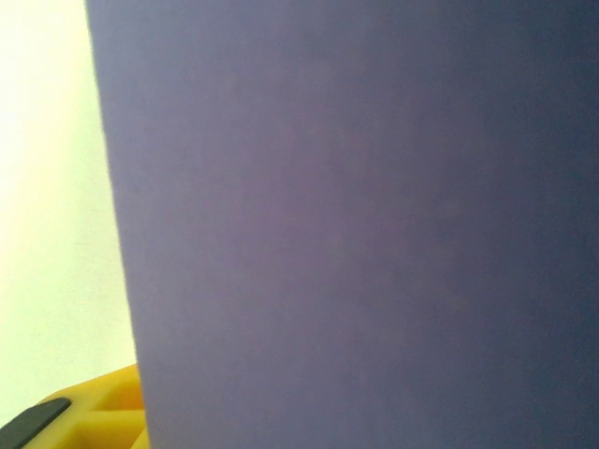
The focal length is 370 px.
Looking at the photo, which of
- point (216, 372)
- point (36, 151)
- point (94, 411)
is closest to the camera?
point (216, 372)

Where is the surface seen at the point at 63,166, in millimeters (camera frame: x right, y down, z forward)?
(-128, -32, 200)

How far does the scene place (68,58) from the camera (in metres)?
0.19

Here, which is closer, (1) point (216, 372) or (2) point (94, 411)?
(1) point (216, 372)

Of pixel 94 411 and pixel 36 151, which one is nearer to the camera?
pixel 94 411

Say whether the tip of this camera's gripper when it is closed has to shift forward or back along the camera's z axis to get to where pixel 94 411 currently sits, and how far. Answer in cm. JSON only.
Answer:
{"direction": "back", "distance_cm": 3.6}

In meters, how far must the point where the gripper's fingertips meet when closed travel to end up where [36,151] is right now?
0.20

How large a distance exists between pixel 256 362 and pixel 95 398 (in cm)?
4.8

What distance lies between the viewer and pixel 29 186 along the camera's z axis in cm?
20.5

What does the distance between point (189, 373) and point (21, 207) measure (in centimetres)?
23.0

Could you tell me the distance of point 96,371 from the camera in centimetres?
21.1

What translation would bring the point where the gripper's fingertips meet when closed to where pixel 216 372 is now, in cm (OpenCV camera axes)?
(-0.8, -2.3, -6.4)

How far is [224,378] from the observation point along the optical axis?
0.095 ft

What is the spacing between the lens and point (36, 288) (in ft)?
0.69

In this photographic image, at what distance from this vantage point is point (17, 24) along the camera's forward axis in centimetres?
19.5

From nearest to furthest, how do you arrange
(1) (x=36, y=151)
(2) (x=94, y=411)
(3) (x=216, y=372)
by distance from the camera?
(3) (x=216, y=372) → (2) (x=94, y=411) → (1) (x=36, y=151)

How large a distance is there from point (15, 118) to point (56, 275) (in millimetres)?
90

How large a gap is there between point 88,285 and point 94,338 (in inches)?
1.22

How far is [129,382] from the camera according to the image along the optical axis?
0.07 metres

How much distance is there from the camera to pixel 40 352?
0.707ft

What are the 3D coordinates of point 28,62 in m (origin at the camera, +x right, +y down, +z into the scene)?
(-0.145, -0.088, 0.197)

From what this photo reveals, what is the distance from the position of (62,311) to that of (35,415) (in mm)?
183

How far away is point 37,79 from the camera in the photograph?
0.20 meters

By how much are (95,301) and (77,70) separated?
126 mm

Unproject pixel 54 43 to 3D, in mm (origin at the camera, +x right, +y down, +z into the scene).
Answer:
(-129, -96, 193)
